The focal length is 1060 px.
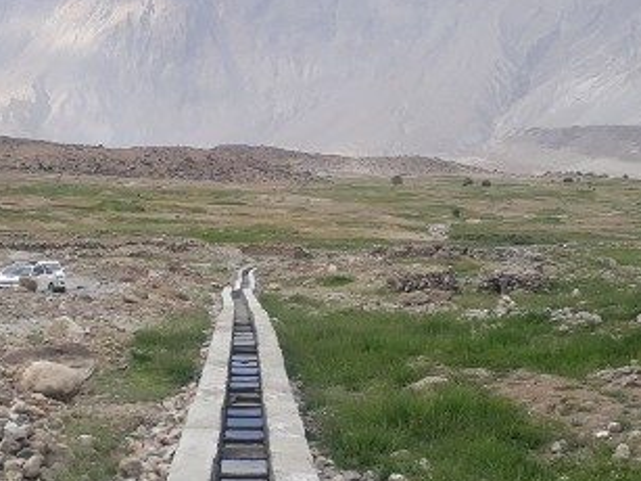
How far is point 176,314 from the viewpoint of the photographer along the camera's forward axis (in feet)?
124

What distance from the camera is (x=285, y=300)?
43891 millimetres

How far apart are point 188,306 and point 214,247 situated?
1295 inches

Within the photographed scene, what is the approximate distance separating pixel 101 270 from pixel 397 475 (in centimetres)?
4117

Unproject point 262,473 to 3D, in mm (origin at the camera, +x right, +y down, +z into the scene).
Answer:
(-980, 3848, 17454)

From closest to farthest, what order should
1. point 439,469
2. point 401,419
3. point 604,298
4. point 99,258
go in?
1. point 439,469
2. point 401,419
3. point 604,298
4. point 99,258

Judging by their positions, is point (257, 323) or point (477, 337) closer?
point (477, 337)

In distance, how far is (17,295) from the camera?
40143 millimetres

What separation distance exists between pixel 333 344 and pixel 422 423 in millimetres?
10025

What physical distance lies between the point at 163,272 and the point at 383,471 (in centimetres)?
3995

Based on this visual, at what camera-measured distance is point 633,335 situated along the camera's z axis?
81.7 ft

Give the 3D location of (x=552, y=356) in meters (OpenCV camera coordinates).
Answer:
(5.10, 2.57, 23.91)

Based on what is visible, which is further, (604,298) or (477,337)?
(604,298)

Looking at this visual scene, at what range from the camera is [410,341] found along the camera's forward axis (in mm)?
27551

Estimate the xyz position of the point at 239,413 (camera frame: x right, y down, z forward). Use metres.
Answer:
(-1.69, 3.55, 21.70)

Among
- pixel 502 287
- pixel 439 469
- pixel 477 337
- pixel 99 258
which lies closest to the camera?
pixel 439 469

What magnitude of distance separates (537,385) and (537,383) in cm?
21

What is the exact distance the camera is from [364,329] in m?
30.9

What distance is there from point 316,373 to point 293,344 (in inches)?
190

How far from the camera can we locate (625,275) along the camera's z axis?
4919 cm

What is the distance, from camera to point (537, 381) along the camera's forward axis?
72.2ft

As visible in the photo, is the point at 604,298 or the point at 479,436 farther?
the point at 604,298

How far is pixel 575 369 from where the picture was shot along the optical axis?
74.5 feet
